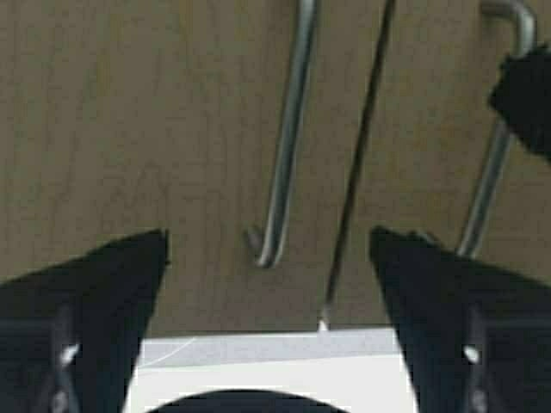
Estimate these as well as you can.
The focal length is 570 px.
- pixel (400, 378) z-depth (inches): 25.4
